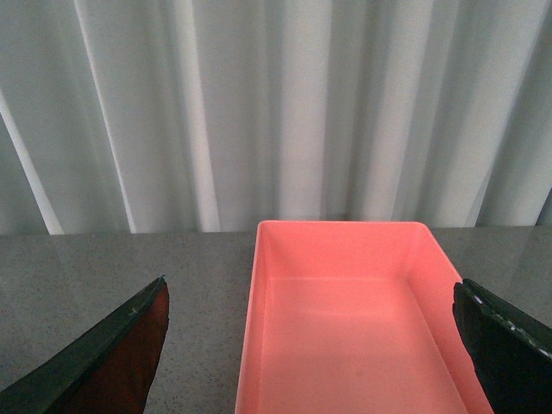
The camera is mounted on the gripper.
(1) In this picture, how far from the camera is point (143,57) (cm)? Answer in JSON.
Solution: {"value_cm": 53.4}
(2) In this picture, how far from the camera is the bin at pixel (345,328) (cm)? Answer in JSON.
Solution: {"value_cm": 45.5}
(3) In this picture, how far from the camera is point (77,184) (cm)? Answer in JSON.
Solution: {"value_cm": 63.3}
(4) In this picture, how far from the camera is point (330,329) (cm)? Answer in JSON.
Solution: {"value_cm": 45.2}
(5) In this picture, how far from the camera is point (184,93) (cm)? Answer in JSON.
Solution: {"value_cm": 55.0}
(6) In this picture, how far from the camera is point (343,97) (cm)? Answer in JSON.
Solution: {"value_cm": 56.5}
